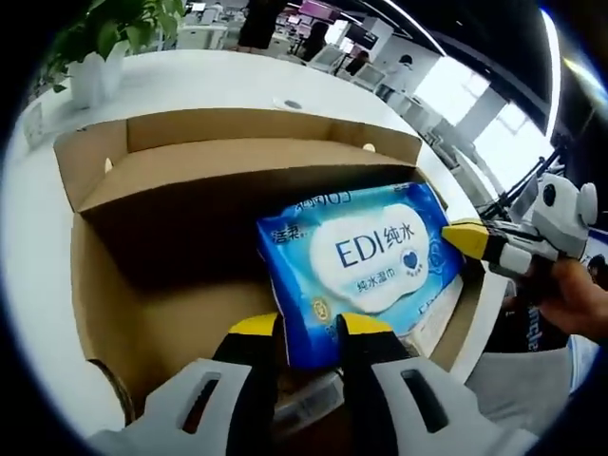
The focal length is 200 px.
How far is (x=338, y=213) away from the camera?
0.462ft

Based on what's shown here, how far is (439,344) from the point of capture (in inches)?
4.27

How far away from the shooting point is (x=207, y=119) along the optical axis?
0.180 meters

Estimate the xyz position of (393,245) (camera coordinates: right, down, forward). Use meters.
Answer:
(0.063, 0.015, 0.144)

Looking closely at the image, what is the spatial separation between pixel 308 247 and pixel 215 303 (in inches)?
3.21

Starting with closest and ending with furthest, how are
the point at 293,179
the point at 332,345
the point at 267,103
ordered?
1. the point at 332,345
2. the point at 293,179
3. the point at 267,103

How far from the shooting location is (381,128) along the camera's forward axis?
0.780 feet

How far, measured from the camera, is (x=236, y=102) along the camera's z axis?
300 mm

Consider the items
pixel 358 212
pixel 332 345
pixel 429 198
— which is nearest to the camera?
pixel 332 345

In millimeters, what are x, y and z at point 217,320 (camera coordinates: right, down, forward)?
(-68, 68, 121)

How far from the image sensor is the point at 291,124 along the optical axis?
250 mm

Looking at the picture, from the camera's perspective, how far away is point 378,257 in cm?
13.6

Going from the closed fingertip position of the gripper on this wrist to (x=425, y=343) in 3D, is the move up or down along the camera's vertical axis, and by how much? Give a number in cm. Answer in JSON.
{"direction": "down", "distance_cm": 3.4}

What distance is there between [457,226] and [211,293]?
0.216 m

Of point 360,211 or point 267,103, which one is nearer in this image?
point 360,211

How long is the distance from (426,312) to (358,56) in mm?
3668

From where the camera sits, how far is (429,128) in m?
3.694

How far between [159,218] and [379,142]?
0.258 metres

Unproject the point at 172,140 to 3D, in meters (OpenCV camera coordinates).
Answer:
(-0.152, -0.094, 0.166)

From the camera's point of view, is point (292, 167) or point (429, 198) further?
point (429, 198)

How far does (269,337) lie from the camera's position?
8.1 cm

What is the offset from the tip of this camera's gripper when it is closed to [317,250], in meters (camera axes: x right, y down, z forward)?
(0.007, -0.035, 0.001)

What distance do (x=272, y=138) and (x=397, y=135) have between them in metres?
0.164

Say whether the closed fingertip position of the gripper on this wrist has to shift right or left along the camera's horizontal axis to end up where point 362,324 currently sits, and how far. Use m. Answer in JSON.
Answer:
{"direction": "right", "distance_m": 0.029}

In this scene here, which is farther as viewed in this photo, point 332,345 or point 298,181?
point 298,181

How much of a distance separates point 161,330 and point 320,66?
2709 mm

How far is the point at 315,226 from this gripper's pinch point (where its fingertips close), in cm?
5.1
